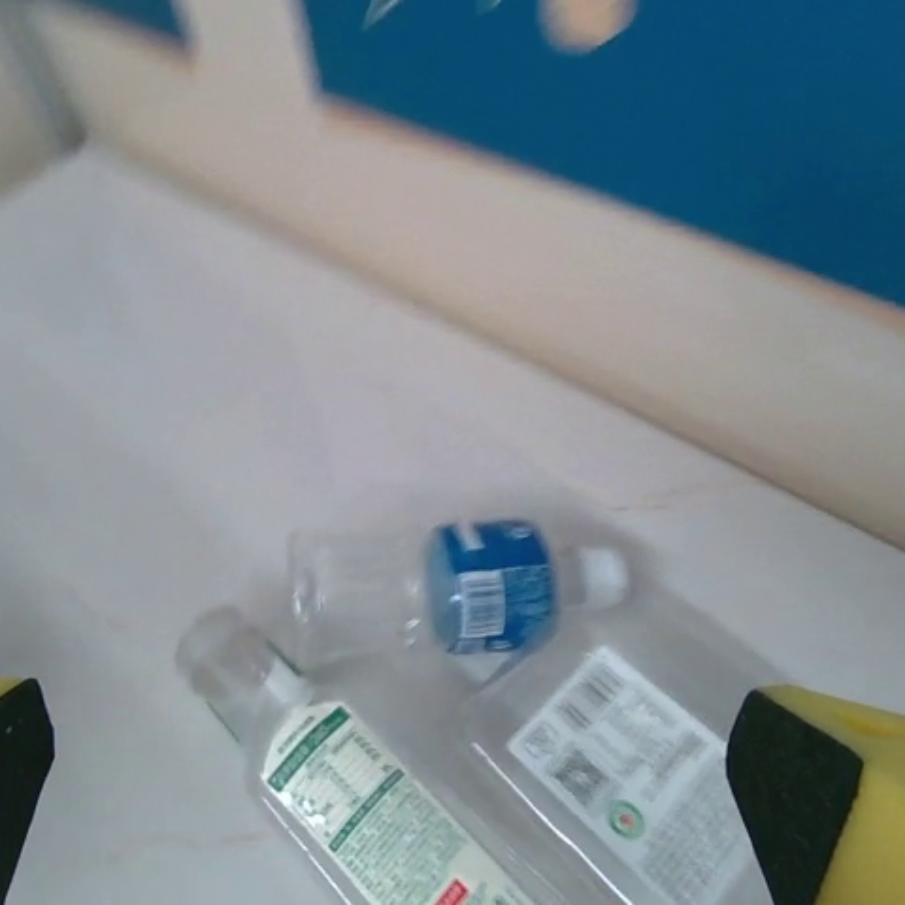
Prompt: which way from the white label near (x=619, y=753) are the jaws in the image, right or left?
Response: left

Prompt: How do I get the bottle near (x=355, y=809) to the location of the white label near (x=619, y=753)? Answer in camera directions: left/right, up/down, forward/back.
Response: 100mm right, 16mm up, 11mm forward

